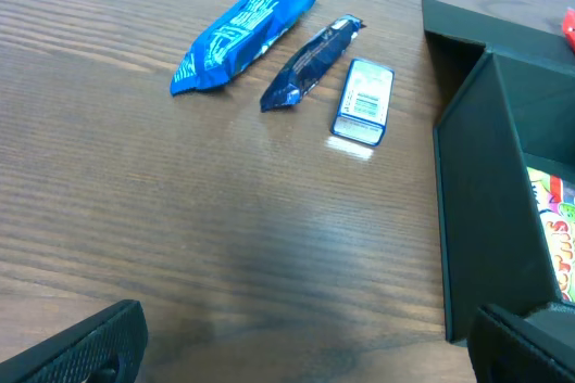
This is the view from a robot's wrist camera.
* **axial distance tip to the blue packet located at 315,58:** 237 mm.
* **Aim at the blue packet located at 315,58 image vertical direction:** Up.
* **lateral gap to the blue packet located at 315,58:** 9 mm to the right.
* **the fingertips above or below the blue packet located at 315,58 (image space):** Below.
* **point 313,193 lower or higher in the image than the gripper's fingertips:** Higher.
